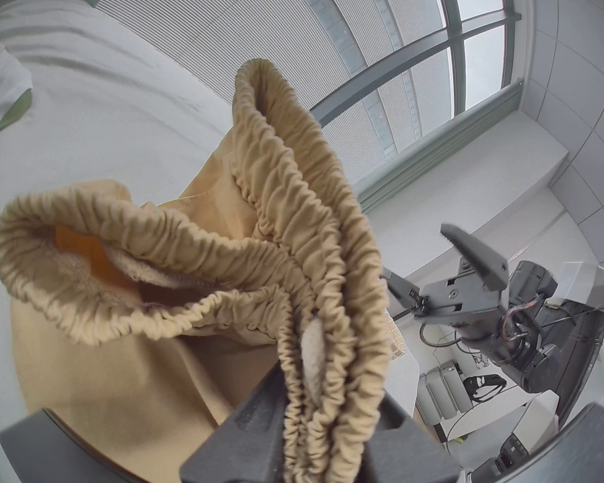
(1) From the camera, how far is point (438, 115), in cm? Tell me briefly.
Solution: Somewhere near 136 centimetres.
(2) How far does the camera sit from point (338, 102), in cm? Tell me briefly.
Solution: 110 centimetres or so.
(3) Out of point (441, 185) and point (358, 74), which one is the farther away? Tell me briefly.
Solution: I'd go with point (441, 185).
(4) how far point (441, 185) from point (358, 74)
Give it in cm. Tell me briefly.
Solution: They're about 127 centimetres apart.
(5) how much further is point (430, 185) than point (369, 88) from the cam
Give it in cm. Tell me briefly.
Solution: Close to 66 centimetres.
